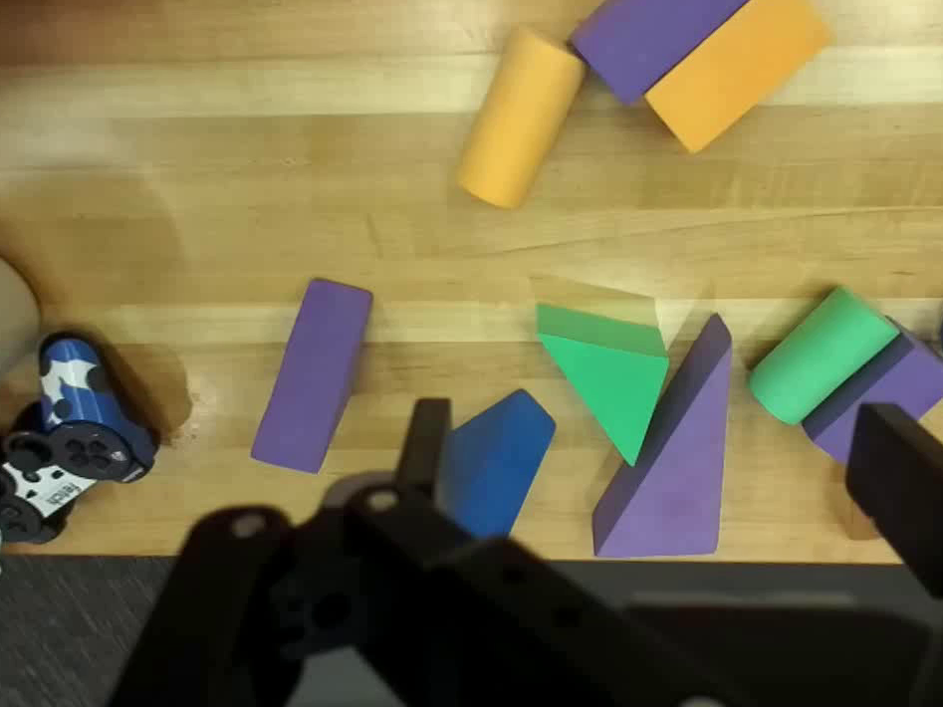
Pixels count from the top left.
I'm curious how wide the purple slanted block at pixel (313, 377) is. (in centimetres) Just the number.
4.0

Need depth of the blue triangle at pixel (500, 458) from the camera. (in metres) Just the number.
0.412

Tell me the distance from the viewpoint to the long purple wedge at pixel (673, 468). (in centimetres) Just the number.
41.9

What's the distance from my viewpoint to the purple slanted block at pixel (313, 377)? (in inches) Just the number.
15.6

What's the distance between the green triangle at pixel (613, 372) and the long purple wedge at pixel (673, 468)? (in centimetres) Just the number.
7.2

